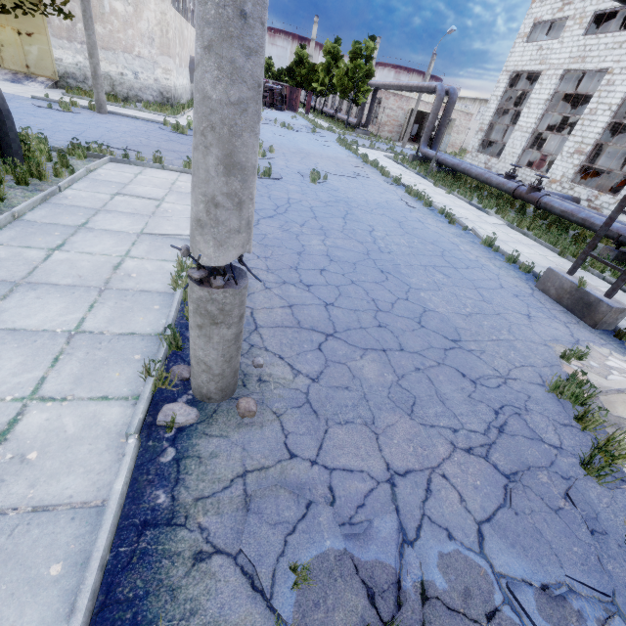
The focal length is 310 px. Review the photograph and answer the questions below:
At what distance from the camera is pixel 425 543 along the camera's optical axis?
2654mm

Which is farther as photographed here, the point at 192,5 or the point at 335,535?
the point at 192,5

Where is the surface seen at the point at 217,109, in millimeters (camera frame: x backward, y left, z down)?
(-2072, 631, -1350)

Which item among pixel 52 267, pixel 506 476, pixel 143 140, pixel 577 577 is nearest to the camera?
pixel 577 577

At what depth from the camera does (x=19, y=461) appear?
254 centimetres

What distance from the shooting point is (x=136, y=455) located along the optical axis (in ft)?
8.90

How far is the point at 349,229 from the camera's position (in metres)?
8.86

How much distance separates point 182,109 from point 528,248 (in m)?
23.8

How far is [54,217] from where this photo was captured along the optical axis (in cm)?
594

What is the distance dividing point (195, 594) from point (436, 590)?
1784 millimetres

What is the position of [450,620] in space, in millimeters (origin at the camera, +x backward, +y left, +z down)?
(-2270, -996, 2231)

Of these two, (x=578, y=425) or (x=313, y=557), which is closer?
(x=313, y=557)

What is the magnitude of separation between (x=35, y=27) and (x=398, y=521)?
1118 inches

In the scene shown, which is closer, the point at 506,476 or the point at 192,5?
the point at 506,476

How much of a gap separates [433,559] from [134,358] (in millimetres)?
3560

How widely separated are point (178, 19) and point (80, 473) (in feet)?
93.5

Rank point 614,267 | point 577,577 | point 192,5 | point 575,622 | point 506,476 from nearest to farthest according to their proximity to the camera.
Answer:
point 575,622 → point 577,577 → point 506,476 → point 614,267 → point 192,5

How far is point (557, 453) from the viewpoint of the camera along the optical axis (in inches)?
147

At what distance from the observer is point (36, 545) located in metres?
2.15

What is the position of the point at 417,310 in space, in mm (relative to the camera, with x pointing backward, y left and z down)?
(-5867, -1953, -46)

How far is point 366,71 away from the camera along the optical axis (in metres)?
34.8

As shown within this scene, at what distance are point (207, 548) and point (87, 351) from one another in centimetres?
253

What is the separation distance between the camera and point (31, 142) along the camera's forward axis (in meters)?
9.15
